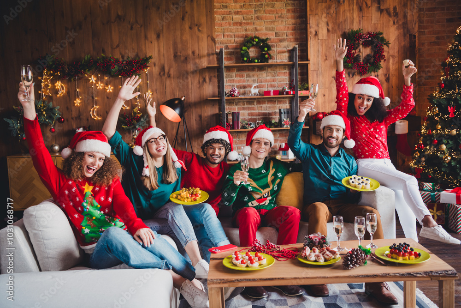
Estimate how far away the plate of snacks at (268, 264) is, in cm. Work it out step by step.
Endpoints: (223, 264), (274, 259)
Real size ≈ 23.7 cm
Apparent size = √((274 - 223)² + (264 - 259)²) = 51 px
Focal length ≈ 320 px
Depth = focal length × real size / apparent size = 320 × 23.7 / 51 = 148.7 cm
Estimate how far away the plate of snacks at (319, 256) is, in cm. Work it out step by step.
Endpoints: (297, 255), (340, 256)
Real size ≈ 19.8 cm
Apparent size = √((340 - 297)² + (256 - 255)²) = 43 px
Depth = focal length × real size / apparent size = 320 × 19.8 / 43 = 147.3 cm
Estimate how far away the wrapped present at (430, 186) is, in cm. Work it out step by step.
Endpoints: (419, 187), (442, 189)
Real size ≈ 25.9 cm
Apparent size = √((442 - 419)² + (189 - 187)²) = 23 px
Depth = focal length × real size / apparent size = 320 × 25.9 / 23 = 360.3 cm
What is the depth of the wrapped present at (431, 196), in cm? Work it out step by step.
Endpoints: (420, 193), (440, 194)
Real size ≈ 21.0 cm
Apparent size = √((440 - 420)² + (194 - 193)²) = 20 px
Depth = focal length × real size / apparent size = 320 × 21.0 / 20 = 336.0 cm
